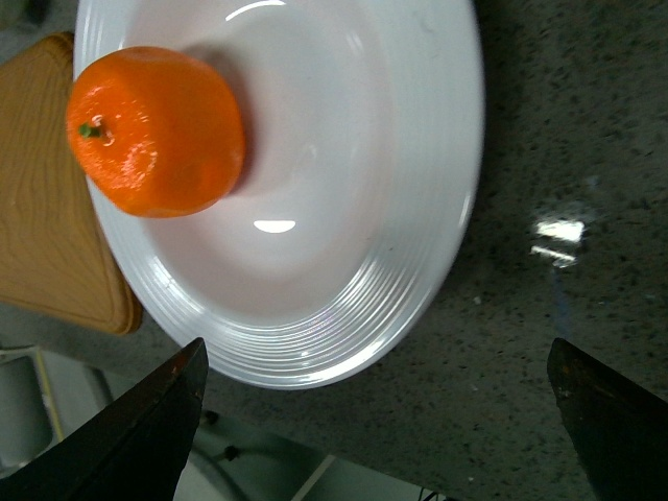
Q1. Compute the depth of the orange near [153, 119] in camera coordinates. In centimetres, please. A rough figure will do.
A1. 15 cm

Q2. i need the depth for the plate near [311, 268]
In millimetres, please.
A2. 186 mm

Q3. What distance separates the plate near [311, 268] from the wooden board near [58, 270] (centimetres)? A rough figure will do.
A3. 26 cm

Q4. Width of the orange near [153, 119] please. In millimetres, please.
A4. 71 mm

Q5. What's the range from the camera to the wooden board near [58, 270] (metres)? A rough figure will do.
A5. 0.34 m

